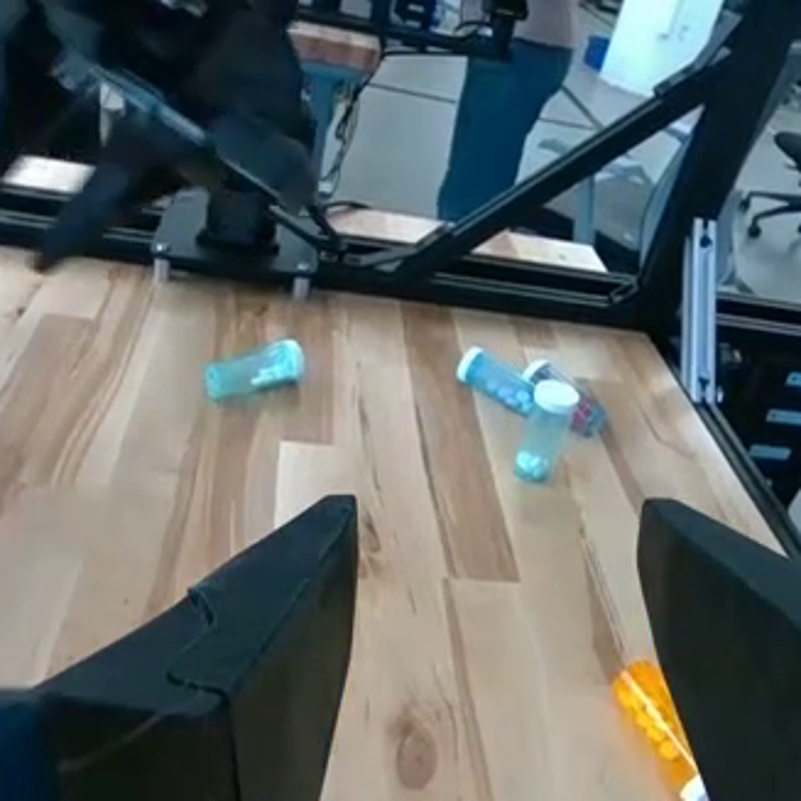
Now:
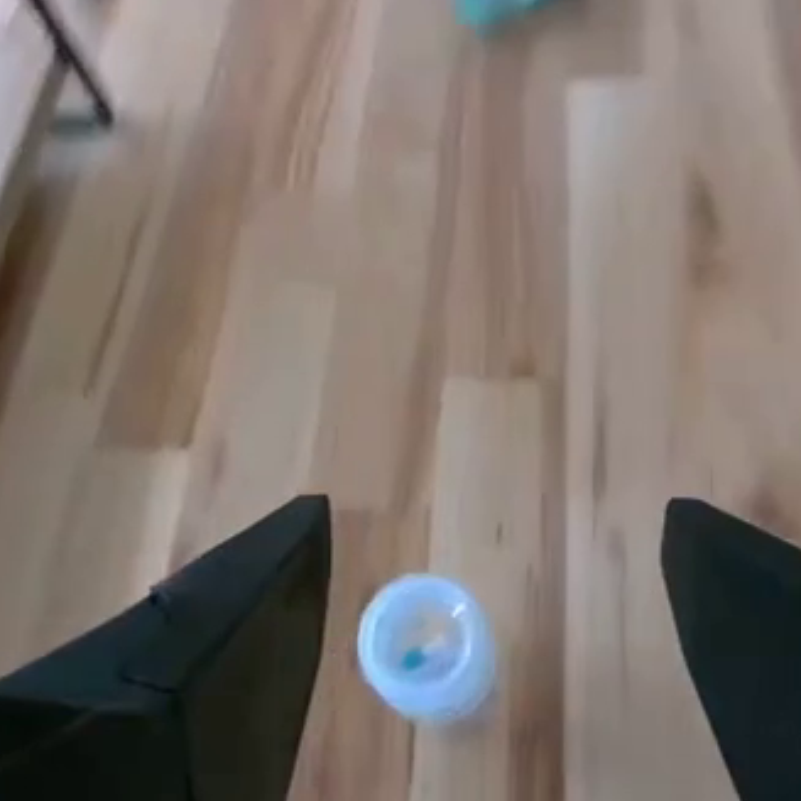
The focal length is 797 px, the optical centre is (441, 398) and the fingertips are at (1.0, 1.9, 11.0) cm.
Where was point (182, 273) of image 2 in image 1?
out of view
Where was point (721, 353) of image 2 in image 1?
[379, 621]
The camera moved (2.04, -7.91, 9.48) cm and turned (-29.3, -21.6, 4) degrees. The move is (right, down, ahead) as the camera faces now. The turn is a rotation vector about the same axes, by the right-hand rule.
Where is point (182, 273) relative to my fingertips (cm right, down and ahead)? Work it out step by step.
Match in image 1: out of view, so can't triangulate
Depth by eye ≈ 31.7 cm
Right of the camera = (x - centre x) · depth / focal length = (182 - 441) · 31.7 / 797 = -10.3 cm
Down from the camera = (y - centre y) · depth / focal length = (273 - 398) · 31.7 / 797 = -5.0 cm
From the fingertips = (right, down, depth) - fingertips = (-10.3, -5.0, 31.7) - (1.0, 1.9, 11.0) = (-11.3, -6.9, 20.7) cm
Would the fingertips close on that exact spot? no
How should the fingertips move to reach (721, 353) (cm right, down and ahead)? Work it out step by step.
Match in image 1: (379, 621)
Lens distortion: small
With the camera's turn undone = (379, 621) rotated by (29.3, 21.6, -4) degrees = (695, 193)
Disparity in y = 193 - 353 = -160 px
Pixels from centre = 193 - 398 = -205 px
Depth = (focal length · move down - pixels from centre · move ahead) / disparity = (797 · (-7.91) - (-205) · 9.48) / (-160) = (-6304.27 - (-1943.4)) / (-160) = -4360.87 / (-160) = 27.3 cm
Right of the camera = (x - centre x) · depth / focal length = (721 - 441) · 27.3 / 797 = 9.6 cm
Down from the camera = (y - centre y) · depth / focal length = (353 - 398) · 27.3 / 797 = -1.5 cm
From the fingertips = (right, down, depth) - fingertips = (9.6, -1.5, 27.3) - (1.0, 1.9, 11.0) = (8.6, -3.4, 16.3) cm
Would the fingertips close on that exact spot? no
